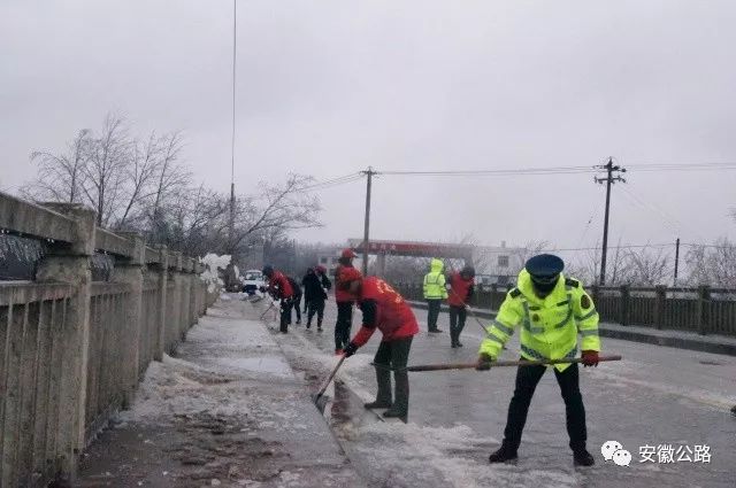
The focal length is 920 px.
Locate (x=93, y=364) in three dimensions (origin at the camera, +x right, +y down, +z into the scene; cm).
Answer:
(-173, 76, 580)

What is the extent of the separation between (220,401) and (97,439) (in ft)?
7.24

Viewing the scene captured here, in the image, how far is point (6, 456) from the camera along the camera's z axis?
3.84m

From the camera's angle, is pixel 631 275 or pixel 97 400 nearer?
pixel 97 400

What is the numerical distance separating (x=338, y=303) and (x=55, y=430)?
36.2 feet

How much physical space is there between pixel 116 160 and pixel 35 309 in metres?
30.2

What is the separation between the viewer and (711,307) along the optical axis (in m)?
21.5

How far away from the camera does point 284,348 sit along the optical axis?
1667 cm

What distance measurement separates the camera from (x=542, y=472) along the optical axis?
6.37 m

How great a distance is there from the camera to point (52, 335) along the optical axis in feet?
14.8

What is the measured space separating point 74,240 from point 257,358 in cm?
816

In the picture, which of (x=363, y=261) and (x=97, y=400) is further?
(x=363, y=261)

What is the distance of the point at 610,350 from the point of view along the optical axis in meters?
17.9

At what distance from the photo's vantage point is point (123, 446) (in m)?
6.16

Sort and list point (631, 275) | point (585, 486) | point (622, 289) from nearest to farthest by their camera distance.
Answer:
1. point (585, 486)
2. point (622, 289)
3. point (631, 275)

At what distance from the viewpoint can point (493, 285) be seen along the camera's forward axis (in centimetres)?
3712

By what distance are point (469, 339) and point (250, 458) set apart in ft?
48.6

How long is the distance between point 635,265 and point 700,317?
3753 cm

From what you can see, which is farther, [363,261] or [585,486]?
[363,261]

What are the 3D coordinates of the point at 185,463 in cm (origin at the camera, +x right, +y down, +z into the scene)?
(-114, 137, 575)

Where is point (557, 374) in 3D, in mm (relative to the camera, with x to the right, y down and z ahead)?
(1380, 956, 6711)

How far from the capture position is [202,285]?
2238cm

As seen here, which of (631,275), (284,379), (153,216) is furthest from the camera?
(631,275)
